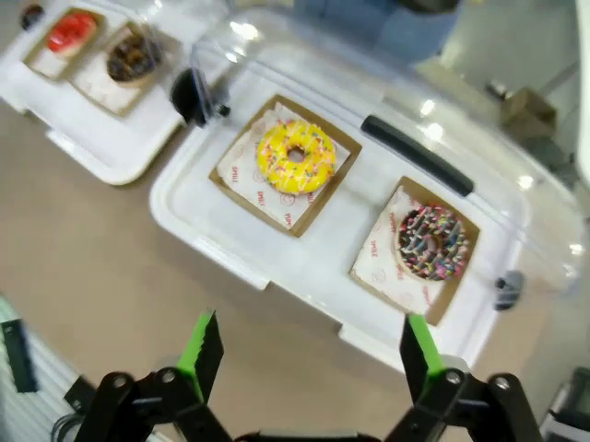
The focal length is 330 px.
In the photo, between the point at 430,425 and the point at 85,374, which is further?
the point at 85,374

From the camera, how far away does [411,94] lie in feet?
0.844

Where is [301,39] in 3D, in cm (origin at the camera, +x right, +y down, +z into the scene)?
(0.5, -16.2, 25.5)

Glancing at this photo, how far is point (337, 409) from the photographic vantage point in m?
0.374

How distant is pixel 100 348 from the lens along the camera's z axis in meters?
0.363

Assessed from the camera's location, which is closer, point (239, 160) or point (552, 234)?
point (552, 234)

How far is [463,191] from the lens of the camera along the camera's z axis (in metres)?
0.221

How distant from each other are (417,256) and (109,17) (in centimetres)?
61.4

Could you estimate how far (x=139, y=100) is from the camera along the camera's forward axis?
413mm

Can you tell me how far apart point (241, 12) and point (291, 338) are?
0.355m

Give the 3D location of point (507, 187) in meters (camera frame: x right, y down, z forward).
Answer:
(0.176, -0.034, 0.240)

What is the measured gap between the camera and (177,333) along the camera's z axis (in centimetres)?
37.6

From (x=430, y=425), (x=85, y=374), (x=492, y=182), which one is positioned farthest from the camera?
(x=85, y=374)

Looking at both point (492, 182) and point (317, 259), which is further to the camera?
point (317, 259)

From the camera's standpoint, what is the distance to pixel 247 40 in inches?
9.71

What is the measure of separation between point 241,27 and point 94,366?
0.431 m

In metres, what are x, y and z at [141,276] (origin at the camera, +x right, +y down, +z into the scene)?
(-0.192, 0.060, 0.384)

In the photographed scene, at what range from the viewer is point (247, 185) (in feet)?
1.330

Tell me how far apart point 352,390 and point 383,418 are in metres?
0.061

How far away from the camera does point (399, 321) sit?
0.391 metres

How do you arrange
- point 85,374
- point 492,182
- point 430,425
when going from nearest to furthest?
point 430,425
point 492,182
point 85,374

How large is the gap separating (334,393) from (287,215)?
9.02 inches

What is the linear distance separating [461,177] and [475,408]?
173mm
